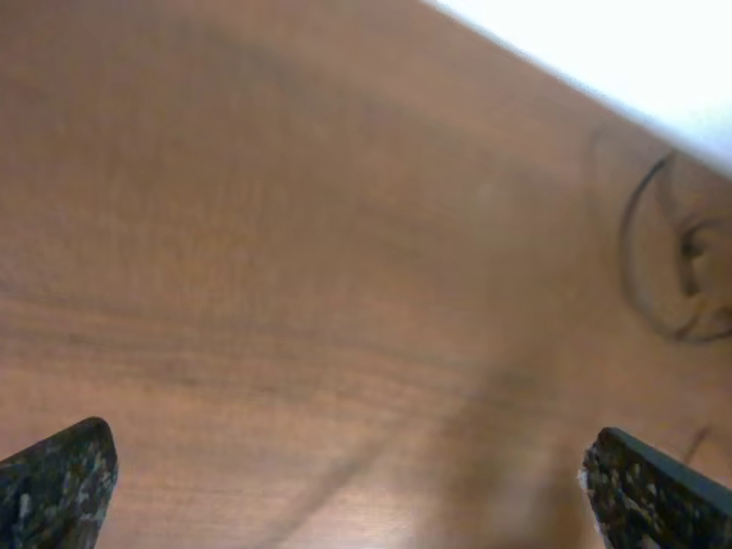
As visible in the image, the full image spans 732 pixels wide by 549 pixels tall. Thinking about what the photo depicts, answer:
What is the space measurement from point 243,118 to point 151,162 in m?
0.080

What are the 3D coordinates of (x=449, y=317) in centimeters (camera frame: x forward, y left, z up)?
(42.9, -7.2, -3.8)

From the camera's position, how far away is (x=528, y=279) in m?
0.487

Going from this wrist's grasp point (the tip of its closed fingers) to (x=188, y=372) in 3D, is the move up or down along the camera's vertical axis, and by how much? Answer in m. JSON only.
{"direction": "down", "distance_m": 0.029}

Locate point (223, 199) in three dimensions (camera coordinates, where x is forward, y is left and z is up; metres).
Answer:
(0.358, 0.103, 0.055)

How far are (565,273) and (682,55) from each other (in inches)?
11.44

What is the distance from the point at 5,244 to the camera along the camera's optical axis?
0.940ft

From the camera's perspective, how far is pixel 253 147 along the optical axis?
38.0cm

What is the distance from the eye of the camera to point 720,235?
694mm

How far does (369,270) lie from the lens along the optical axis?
0.402m

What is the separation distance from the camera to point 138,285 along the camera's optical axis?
1.037 feet

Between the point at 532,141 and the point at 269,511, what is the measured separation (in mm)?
449

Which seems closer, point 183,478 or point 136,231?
point 183,478

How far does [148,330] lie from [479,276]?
0.932ft

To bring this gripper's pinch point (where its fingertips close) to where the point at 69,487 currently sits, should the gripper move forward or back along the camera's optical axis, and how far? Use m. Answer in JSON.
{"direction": "back", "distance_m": 0.017}

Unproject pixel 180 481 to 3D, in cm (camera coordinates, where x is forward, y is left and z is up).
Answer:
(30.0, 11.3, -12.6)

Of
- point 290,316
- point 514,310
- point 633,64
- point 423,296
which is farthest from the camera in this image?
point 633,64

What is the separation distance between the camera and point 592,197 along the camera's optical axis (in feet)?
1.873

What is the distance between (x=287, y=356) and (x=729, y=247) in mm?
675

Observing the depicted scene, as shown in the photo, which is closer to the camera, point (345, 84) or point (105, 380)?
point (105, 380)

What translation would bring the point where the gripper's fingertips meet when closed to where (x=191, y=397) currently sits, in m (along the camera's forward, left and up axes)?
(0.219, 0.110, -0.044)

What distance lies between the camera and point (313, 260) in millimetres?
381

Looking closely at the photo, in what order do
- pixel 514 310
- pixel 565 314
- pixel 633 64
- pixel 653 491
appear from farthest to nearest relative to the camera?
pixel 633 64, pixel 565 314, pixel 514 310, pixel 653 491

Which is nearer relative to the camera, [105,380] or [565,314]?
[105,380]

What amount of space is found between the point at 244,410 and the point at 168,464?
5.5 centimetres

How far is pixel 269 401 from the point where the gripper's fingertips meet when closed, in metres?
0.256

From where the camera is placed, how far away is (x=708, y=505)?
0.067 meters
